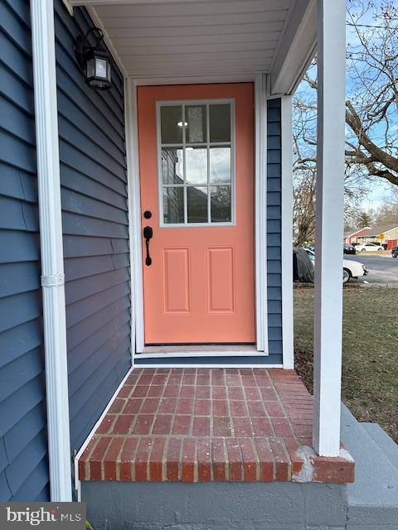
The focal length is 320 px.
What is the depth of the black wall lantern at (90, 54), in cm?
144.1
